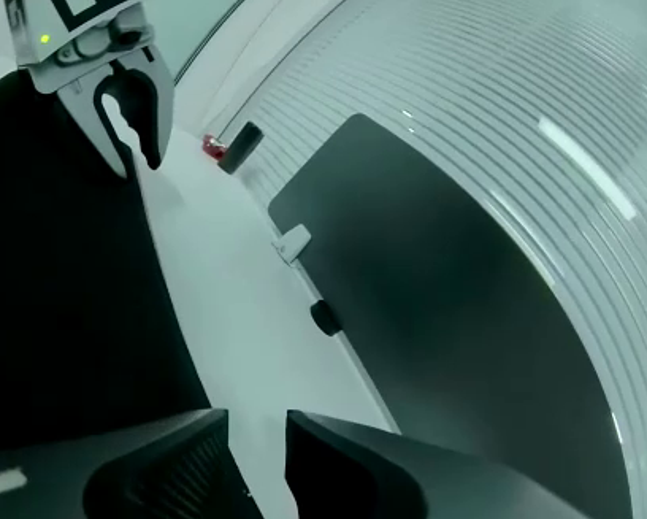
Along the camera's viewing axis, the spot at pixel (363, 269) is 13 inches out.
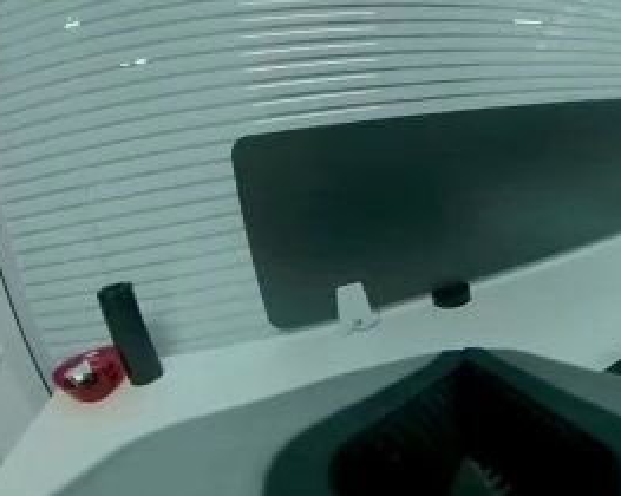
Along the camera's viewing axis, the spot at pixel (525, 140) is 16 inches out.
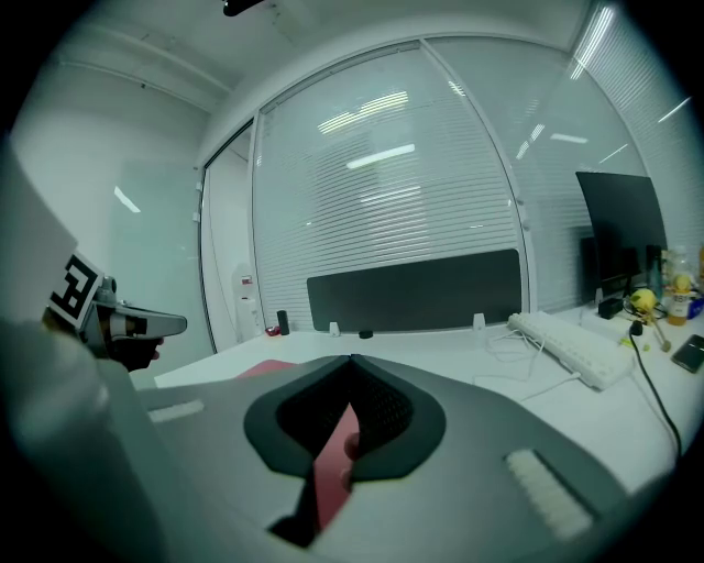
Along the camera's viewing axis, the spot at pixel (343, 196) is 26 inches out.
